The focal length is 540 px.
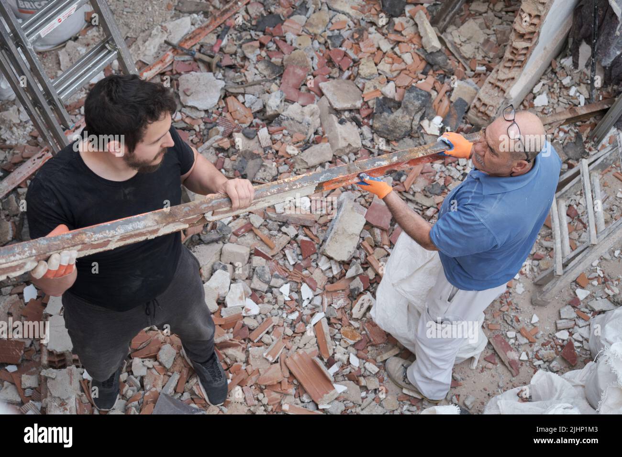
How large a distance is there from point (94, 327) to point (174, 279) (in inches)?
21.7

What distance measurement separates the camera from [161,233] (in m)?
2.84

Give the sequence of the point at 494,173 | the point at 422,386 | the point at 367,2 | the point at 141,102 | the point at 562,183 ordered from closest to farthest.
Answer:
the point at 141,102 < the point at 494,173 < the point at 422,386 < the point at 562,183 < the point at 367,2

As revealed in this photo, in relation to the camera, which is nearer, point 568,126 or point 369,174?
point 369,174

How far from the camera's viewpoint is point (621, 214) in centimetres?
520

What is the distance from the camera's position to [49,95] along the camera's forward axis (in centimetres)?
424

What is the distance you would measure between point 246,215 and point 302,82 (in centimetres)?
172

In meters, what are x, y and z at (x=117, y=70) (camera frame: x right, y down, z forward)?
(-2.08, -1.71, 5.82)

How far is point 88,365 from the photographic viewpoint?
353cm

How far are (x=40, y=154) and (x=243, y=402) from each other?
2984 millimetres

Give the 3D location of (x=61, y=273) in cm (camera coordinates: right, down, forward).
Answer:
(-120, 22, 260)

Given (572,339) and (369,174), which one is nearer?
(369,174)

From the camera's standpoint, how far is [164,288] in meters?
3.34

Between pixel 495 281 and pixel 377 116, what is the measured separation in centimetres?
254

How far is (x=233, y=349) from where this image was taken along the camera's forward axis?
4496 millimetres

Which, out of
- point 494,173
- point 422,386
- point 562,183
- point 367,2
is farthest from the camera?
point 367,2

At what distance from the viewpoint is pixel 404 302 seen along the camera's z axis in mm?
4516

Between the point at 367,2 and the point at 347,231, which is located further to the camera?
the point at 367,2

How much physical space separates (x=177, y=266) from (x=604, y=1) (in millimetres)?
4968

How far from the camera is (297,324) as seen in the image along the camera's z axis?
4.67 metres

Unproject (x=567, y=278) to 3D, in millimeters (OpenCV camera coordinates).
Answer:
(2223, 433, 4664)

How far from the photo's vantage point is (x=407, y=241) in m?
4.41

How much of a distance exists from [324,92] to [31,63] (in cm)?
284
